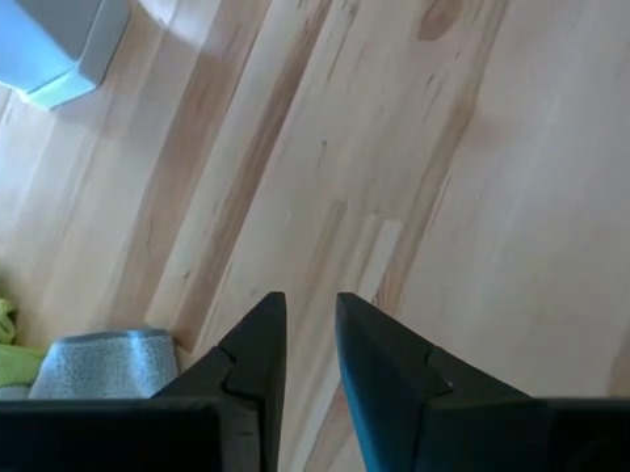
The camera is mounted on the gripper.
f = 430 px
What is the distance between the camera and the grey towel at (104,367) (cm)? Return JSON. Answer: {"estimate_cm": 25.8}
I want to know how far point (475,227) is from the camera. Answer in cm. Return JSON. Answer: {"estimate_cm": 19.7}
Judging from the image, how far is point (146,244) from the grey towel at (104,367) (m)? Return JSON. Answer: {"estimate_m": 0.083}
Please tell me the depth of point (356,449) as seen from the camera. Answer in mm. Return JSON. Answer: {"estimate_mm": 198}
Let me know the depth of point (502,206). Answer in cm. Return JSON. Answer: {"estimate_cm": 19.4}
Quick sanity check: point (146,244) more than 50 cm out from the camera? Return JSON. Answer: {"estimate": false}
